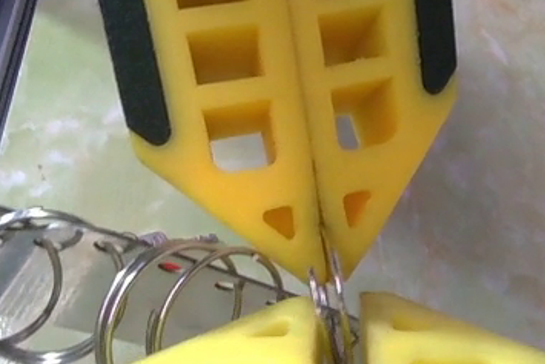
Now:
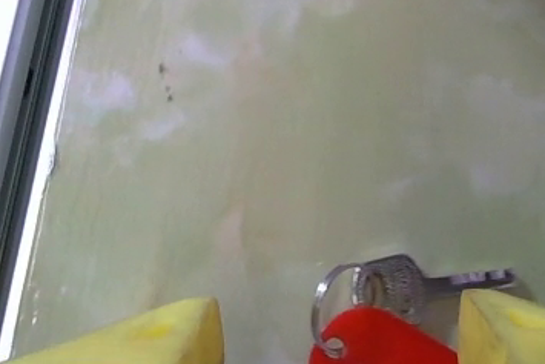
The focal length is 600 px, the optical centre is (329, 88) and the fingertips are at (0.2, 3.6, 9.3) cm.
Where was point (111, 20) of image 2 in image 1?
[15, 149]
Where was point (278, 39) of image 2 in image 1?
[96, 148]
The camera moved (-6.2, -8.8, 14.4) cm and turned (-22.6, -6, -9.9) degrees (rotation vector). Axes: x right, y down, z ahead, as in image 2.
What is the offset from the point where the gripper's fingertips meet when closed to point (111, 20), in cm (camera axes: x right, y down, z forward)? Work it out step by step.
Match in image 1: (15, 149)
Lens distortion: small
Without the rotation = (15, 149) rotated by (22.6, 6, 9.9) degrees = (92, -141)
Parallax in y = -141 − 20 = -161 px
Pixels from centre = -141 − 88 = -229 px
Depth = (focal length × move down − pixels from centre × move ahead) ÷ parallax = (600 × (-8.8) − (-229) × 14.4) ÷ (-161) = (-5280 − (-3297.6)) ÷ (-161) = -1982.4 ÷ (-161) = 12.3 cm
Right of the camera = (x − centre x) × depth ÷ focal length = (111 − 329) × 12.3 ÷ 600 = -4.5 cm
Down from the camera = (y − centre y) × depth ÷ focal length = (20 − 88) × 12.3 ÷ 600 = -1.4 cm
From the fingertips = (right, down, depth) − fingertips = (-4.5, -1.4, 12.3) − (0.2, 3.6, 9.3) = (-4.7, -5.0, 3.0) cm
Between the fingers? no
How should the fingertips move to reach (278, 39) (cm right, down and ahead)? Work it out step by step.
Match in image 1: (96, 148)
Lens distortion: small
Without the rotation = (96, 148) rotated by (22.6, 6, 9.9) degrees = (170, -128)
Parallax in y = -128 − 39 = -167 px
Pixels from centre = -128 − 88 = -216 px
Depth = (focal length × move down − pixels from centre × move ahead) ÷ parallax = (600 × (-8.8) − (-216) × 14.4) ÷ (-167) = (-5280 − (-3110.4)) ÷ (-167) = -2169.6 ÷ (-167) = 13.0 cm
Right of the camera = (x − centre x) × depth ÷ focal length = (278 − 329) × 13.0 ÷ 600 = -1.1 cm
Down from the camera = (y − centre y) × depth ÷ focal length = (39 − 88) × 13.0 ÷ 600 = -1.1 cm
From the fingertips = (right, down, depth) − fingertips = (-1.1, -1.1, 13.0) − (0.2, 3.6, 9.3) = (-1.3, -4.7, 3.7) cm
Between the fingers? no
